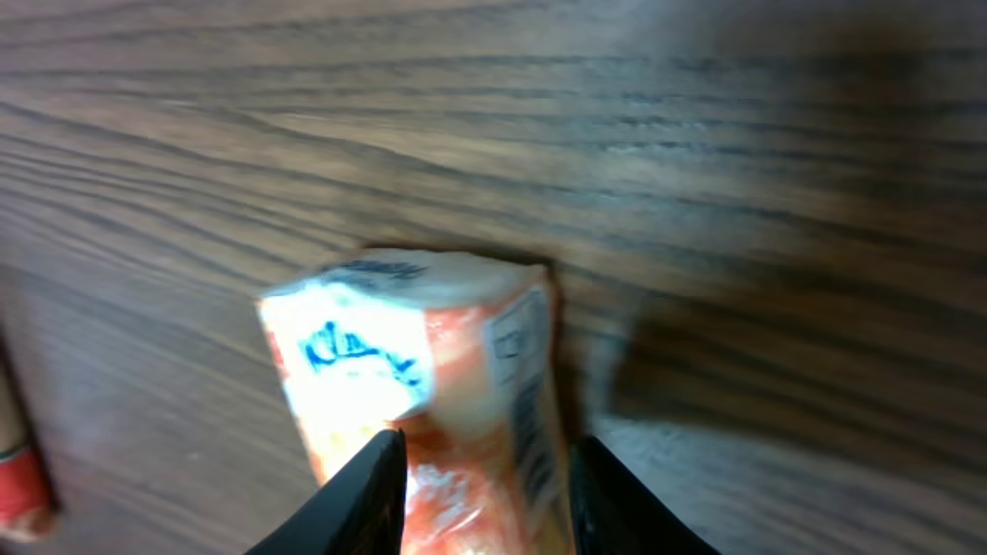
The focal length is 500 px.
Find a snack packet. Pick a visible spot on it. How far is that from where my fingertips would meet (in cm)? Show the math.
Where the fingertips would meet: at (488, 459), depth ≈ 9.5 cm
Snack packet: at (409, 332), depth ≈ 8.6 cm
Ahead = object depth - fingertip depth = 8.6 - 9.5 = -0.9 cm
Right of the fingertips ≈ -1.3 cm
Down from the fingertips ≈ -2.5 cm
Total distance = √(ahead² + right² + down²) = √((-0.9)² + (-1.3)² + (-2.5)²) = 3.0 cm
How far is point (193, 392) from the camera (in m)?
0.18
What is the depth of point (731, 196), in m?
0.08
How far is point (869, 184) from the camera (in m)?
0.07
